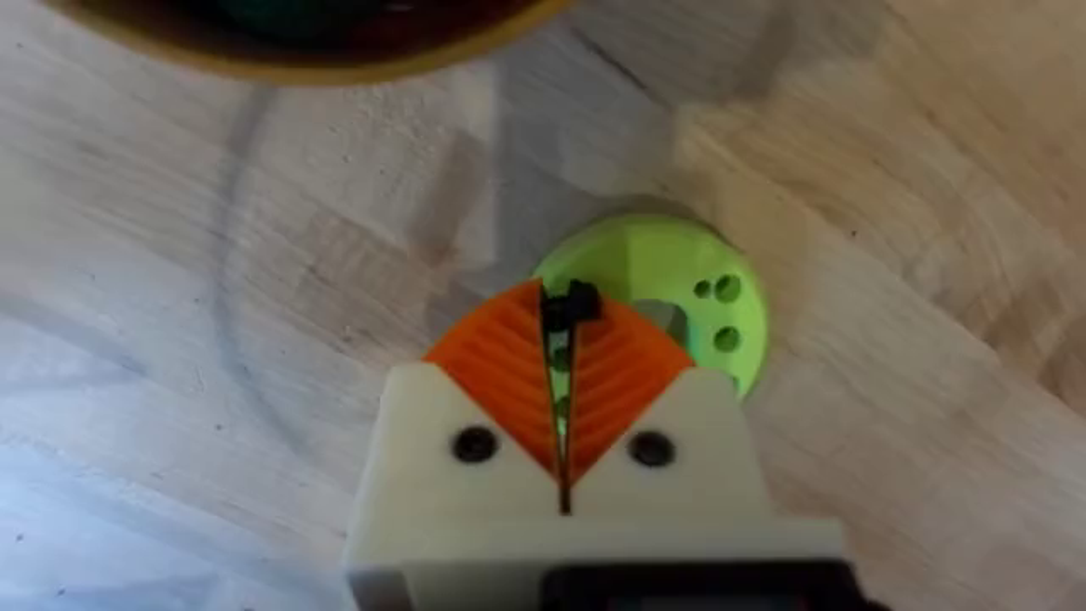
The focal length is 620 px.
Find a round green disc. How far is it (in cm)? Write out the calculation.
Location: (686, 297)
Endpoints: (578, 232), (767, 336)
Apparent span = √((767 − 578)² + (336 − 232)²) = 216 px
Real span ≈ 7.6 cm
Distance = focal length × real span ÷ apparent span = 620 × 7.6 ÷ 216 = 21.8 cm
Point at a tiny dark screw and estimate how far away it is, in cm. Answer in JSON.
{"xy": [577, 306], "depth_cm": 18.6}
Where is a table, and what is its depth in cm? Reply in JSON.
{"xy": [204, 340], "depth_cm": 21.9}
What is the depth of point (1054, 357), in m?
0.25
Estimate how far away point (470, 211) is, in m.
0.21
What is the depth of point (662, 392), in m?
0.16
